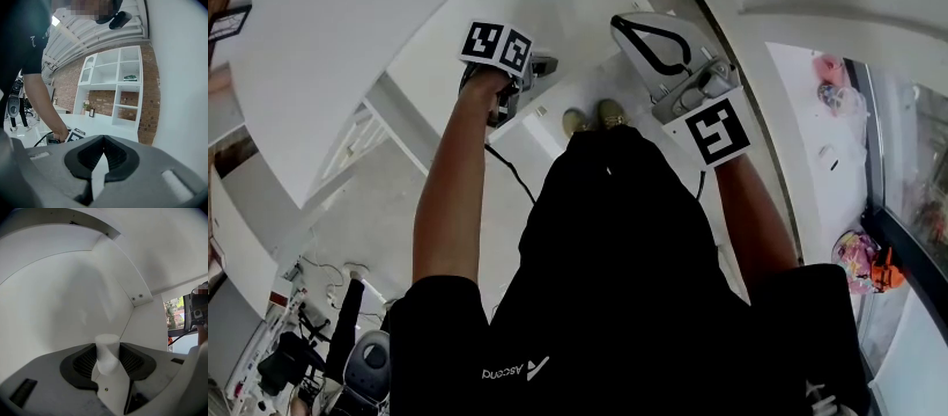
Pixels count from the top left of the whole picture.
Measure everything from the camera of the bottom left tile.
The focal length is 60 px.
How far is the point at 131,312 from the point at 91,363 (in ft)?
0.658

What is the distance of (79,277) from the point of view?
128mm

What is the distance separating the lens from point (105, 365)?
3.22 inches

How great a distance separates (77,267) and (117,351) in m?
0.196

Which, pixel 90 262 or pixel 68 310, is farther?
pixel 90 262

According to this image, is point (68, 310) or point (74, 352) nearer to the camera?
point (74, 352)

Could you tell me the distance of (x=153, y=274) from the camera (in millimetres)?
350

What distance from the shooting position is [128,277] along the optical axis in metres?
0.180

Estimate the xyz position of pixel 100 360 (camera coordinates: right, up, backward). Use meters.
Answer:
(-0.006, -0.077, -0.084)

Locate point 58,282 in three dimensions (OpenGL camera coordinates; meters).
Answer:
(-0.091, 0.057, -0.100)

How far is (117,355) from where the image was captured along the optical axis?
8.4cm

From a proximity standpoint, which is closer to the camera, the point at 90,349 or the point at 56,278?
the point at 90,349

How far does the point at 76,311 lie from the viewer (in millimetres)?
117

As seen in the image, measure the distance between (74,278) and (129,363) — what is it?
0.602 ft

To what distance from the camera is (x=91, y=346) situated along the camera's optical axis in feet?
0.268

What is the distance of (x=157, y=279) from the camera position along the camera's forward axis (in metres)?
0.348

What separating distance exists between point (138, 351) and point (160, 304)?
0.165 metres
